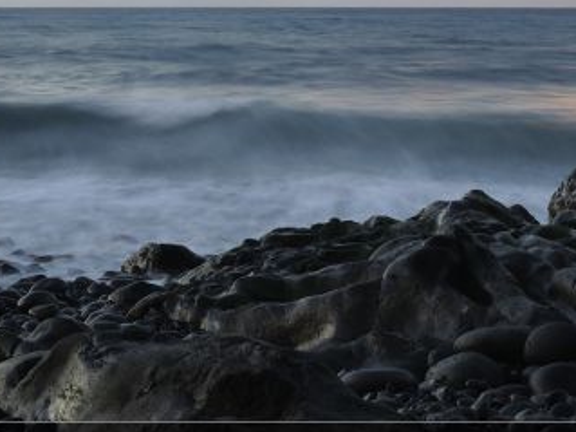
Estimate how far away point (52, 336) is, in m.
4.14
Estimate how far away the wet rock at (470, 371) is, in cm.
377.7
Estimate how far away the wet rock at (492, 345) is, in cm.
399.0
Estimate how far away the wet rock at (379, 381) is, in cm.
377.0
